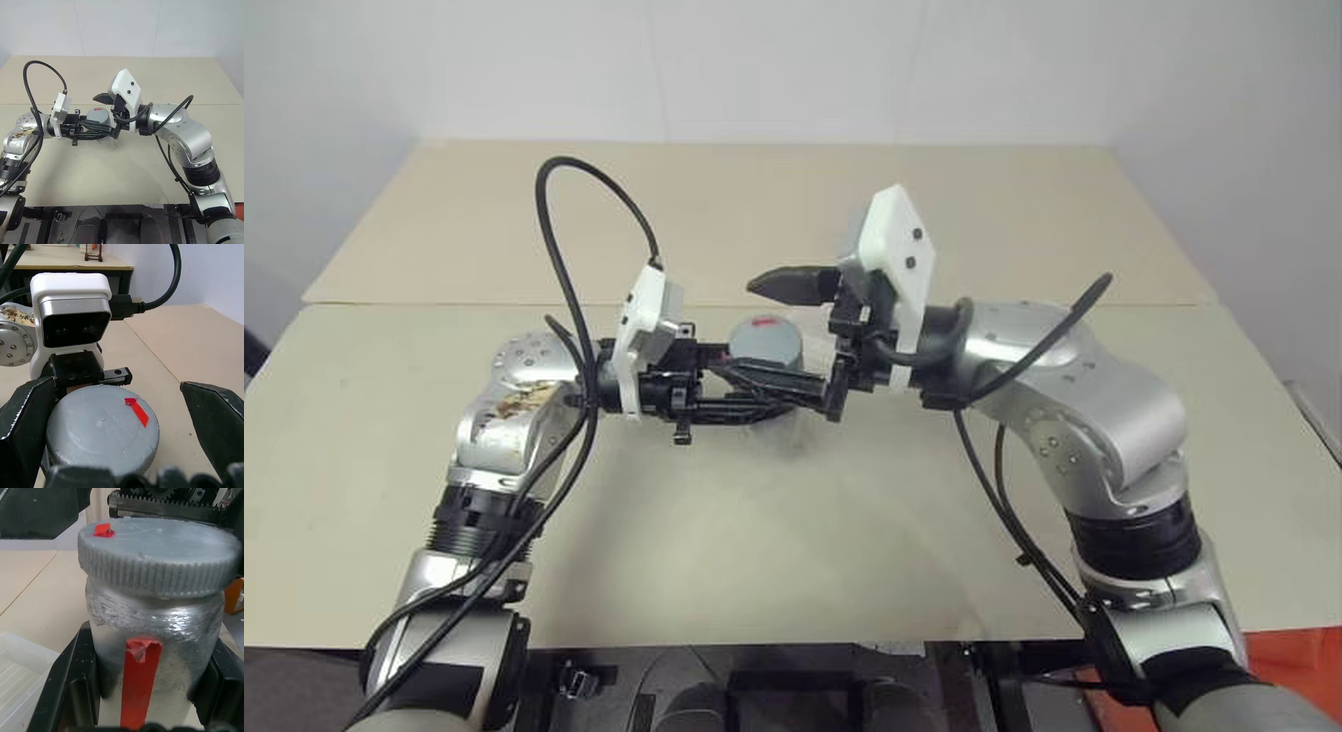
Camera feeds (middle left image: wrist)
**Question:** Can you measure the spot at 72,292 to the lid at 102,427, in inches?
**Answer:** 3.1 in

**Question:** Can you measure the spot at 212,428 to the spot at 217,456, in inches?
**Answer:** 0.4 in

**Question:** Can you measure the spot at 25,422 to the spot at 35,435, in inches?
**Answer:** 0.3 in

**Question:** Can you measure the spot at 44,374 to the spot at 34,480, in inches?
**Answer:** 4.2 in

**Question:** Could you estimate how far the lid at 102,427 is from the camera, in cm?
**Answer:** 8.0 cm

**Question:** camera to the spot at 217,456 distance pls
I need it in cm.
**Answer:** 7.7 cm

